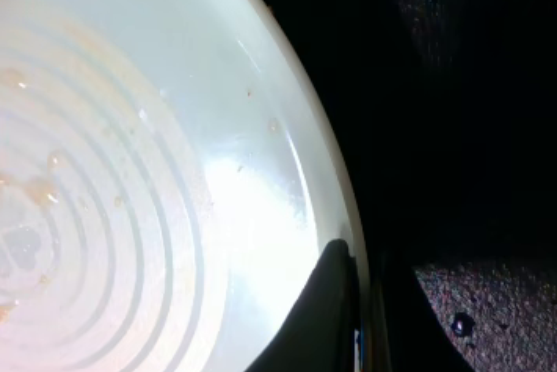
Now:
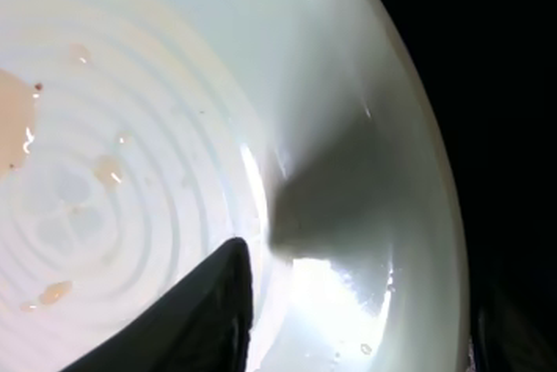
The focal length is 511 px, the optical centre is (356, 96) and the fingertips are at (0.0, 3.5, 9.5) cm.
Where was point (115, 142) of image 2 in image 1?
[48, 162]
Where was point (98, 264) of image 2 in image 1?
[36, 284]
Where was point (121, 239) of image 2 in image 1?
[59, 258]
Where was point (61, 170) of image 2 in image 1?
out of view
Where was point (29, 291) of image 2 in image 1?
out of view
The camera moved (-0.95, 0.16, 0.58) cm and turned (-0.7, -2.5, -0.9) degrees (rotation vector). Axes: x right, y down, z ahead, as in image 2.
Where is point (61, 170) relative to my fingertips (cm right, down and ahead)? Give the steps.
Match in image 1: out of view, so can't triangulate
Depth by eye: about 11.3 cm
Right of the camera = (x - centre x) * depth / focal length = (61 - 356) * 11.3 / 511 = -6.5 cm
Down from the camera = (y - centre y) * depth / focal length = (170 - 96) * 11.3 / 511 = 1.6 cm
Offset = (right, down, depth) - fingertips = (-6.5, 1.6, 11.3) - (0.0, 3.5, 9.5) = (-6.5, -1.9, 1.8) cm
Between the fingers? no
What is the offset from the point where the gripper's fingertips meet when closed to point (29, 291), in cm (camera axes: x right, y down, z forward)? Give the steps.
Match in image 1: out of view, so can't triangulate
Depth by eye: about 12.5 cm
Right of the camera = (x - centre x) * depth / focal length = (29 - 356) * 12.5 / 511 = -8.0 cm
Down from the camera = (y - centre y) * depth / focal length = (291 - 96) * 12.5 / 511 = 4.8 cm
Offset = (right, down, depth) - fingertips = (-8.0, 4.8, 12.5) - (0.0, 3.5, 9.5) = (-8.0, 1.3, 3.0) cm
Between the fingers? no
